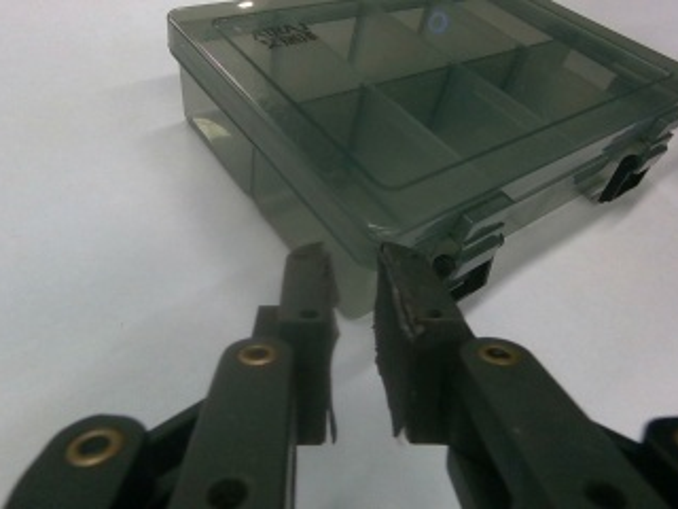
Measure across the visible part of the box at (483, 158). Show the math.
True size ≈ 18.6 cm
Opposite edges: (219, 158), (657, 158)
Size in pixels = 657 − 219 = 438 px
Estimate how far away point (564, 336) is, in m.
0.162
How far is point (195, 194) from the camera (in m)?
0.180
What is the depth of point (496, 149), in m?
0.152
